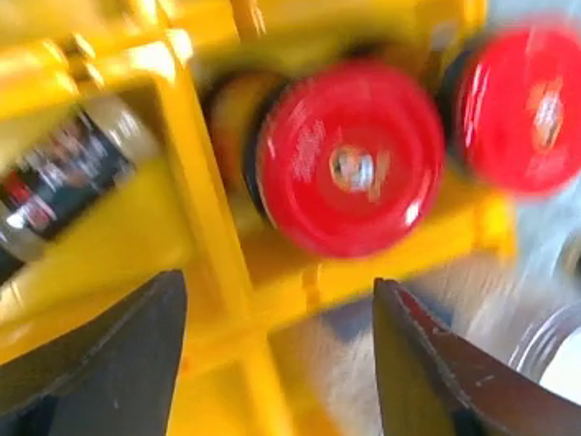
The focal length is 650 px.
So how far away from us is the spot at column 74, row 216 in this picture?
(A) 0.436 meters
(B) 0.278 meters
B
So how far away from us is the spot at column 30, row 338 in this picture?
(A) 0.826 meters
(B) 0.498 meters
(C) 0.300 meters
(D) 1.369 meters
C
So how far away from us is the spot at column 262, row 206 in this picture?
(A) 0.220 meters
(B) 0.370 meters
A
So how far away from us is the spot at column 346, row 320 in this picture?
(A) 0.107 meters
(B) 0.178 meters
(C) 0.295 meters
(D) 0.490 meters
C
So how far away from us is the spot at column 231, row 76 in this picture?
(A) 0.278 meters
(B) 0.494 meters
A
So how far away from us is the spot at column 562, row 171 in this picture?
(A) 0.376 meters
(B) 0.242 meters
B
